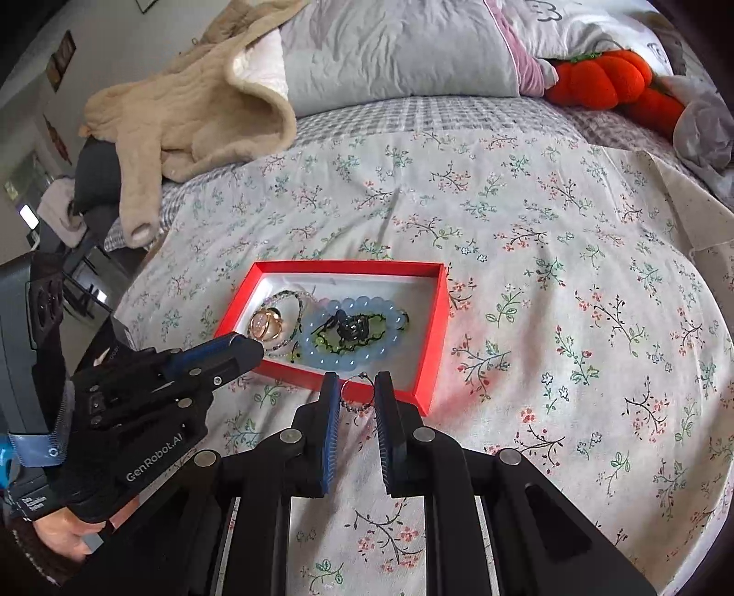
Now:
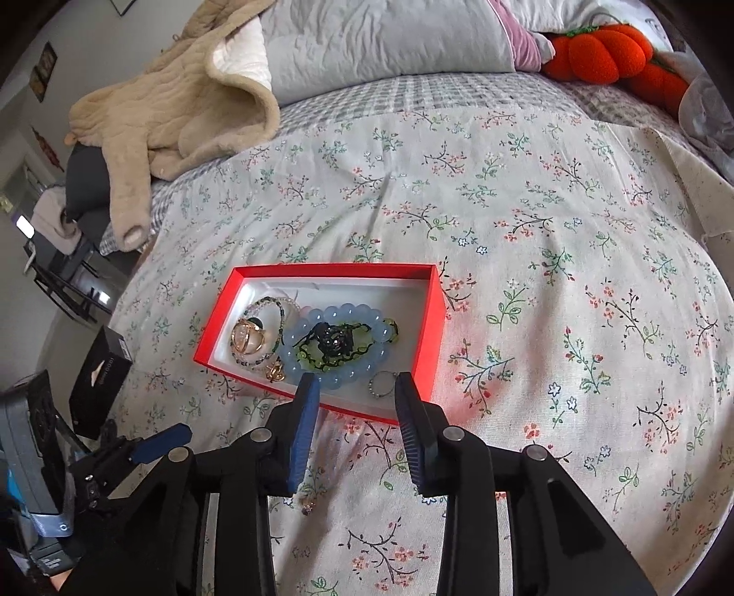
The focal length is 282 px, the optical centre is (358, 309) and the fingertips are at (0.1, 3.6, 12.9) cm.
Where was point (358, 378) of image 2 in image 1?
[372, 361]
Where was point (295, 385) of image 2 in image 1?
[313, 367]
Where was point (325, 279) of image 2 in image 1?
[342, 275]
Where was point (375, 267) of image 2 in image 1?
[389, 265]
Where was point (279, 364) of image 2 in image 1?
[296, 349]
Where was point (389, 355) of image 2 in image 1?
[400, 341]
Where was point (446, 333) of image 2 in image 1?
[449, 328]
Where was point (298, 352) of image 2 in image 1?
[316, 338]
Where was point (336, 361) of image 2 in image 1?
[352, 346]
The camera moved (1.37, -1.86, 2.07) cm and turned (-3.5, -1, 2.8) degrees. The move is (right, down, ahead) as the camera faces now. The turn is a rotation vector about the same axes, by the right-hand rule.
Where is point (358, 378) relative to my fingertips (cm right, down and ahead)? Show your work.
In image 1: (372, 361)
Lens distortion: small
With the camera's turn undone = (372, 361) rotated by (3.5, 1, -2.8) degrees = (379, 343)
Shift in y = 343 − 378 = -35 px
Pixels from centre = 343 − 309 = 34 px
Depth = (focal length × move down − pixels from centre × move ahead) ÷ shift = (282 × (-1.86) − 34 × 2.07) ÷ (-35) = (-524.52 − 70.38) ÷ (-35) = -594.9 ÷ (-35) = 17.0 cm
Right of the camera = (x − centre x) × depth ÷ focal length = (358 − 358) × 17.0 ÷ 282 = 0.0 cm
Down from the camera = (y − centre y) × depth ÷ focal length = (378 − 309) × 17.0 ÷ 282 = 4.2 cm
Offset = (right, down, depth) − fingertips = (0.0, 4.2, 17.0) − (0.1, 3.6, 12.9) = (-0.1, 0.6, 4.1) cm
Between the fingers? no
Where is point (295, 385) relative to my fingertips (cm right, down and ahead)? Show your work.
In image 1: (313, 367)
Lens distortion: small
With the camera's turn undone = (313, 367) rotated by (3.5, 1, -2.8) degrees = (321, 351)
Shift in y = 351 − 385 = -34 px
Pixels from centre = 351 − 309 = 42 px
Depth = (focal length × move down − pixels from centre × move ahead) ÷ shift = (282 × (-1.86) − 42 × 2.07) ÷ (-34) = (-524.52 − 86.94) ÷ (-34) = -611.46 ÷ (-34) = 18.0 cm
Right of the camera ≈ -4.2 cm
Down from the camera ≈ 5.1 cm
Offset = (right, down, depth) − fingertips = (-4.2, 5.1, 18.0) − (0.1, 3.6, 12.9) = (-4.3, 1.5, 5.1) cm
Between the fingers? no
